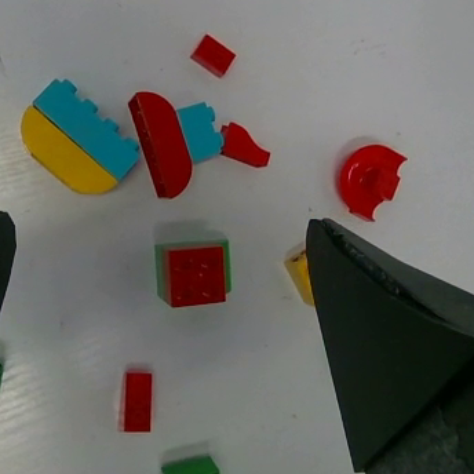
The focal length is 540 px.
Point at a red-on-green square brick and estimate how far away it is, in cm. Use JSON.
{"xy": [193, 272], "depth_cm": 30.2}
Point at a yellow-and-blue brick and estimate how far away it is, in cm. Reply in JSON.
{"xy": [76, 135], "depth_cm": 29.5}
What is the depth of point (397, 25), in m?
0.389
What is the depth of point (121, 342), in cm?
32.6
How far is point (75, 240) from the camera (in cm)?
32.2
